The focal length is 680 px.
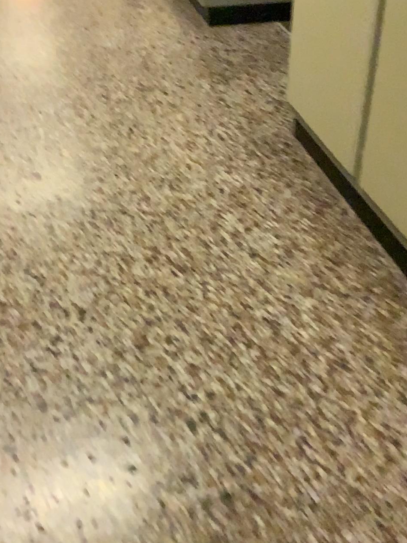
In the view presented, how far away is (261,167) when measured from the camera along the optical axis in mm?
2449

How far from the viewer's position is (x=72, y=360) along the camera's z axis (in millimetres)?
1689

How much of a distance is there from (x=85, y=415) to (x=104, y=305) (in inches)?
15.1

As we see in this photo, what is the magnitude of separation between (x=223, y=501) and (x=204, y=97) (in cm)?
200

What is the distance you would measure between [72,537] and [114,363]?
0.47 metres

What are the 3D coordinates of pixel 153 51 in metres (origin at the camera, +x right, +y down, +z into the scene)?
(-0.25, -1.11, 3.43)

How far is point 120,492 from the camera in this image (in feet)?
4.55

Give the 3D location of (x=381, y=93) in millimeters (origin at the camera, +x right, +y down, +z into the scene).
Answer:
(463, -464, 1802)

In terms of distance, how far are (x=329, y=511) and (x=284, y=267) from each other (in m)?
0.79

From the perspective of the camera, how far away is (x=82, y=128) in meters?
2.75

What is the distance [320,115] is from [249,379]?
3.28 feet

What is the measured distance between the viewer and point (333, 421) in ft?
5.02

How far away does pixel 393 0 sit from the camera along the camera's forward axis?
1.67 metres

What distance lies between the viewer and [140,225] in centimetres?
217

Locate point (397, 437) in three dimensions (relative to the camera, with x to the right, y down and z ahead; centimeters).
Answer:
(42, 36, 149)

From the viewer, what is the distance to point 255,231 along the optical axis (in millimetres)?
2131

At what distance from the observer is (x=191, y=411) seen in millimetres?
1552

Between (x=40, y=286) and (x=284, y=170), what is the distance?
984mm
